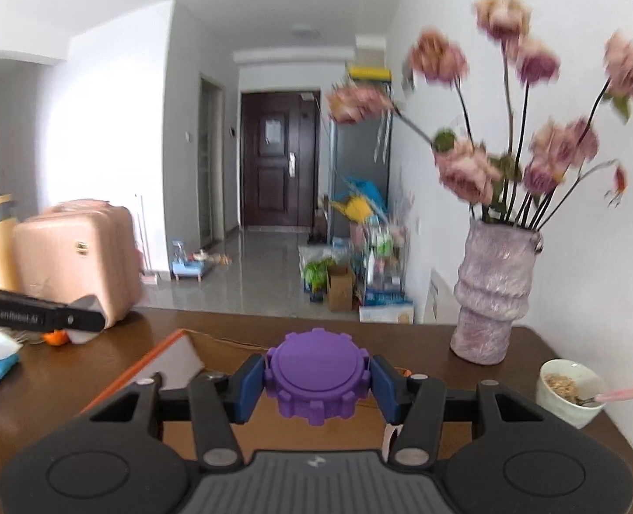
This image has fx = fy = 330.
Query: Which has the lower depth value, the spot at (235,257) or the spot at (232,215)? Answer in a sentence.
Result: Of the spot at (235,257) and the spot at (232,215), nearest the camera position is the spot at (235,257).
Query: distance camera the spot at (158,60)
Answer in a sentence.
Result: The spot at (158,60) appears at a camera distance of 2.24 m.
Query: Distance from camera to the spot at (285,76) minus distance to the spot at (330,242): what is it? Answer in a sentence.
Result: Behind the spot at (330,242), at a greater camera distance, sits the spot at (285,76), by 1.07 m.
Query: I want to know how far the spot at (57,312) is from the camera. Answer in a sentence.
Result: In this image, the depth of the spot at (57,312) is roughly 0.17 m.
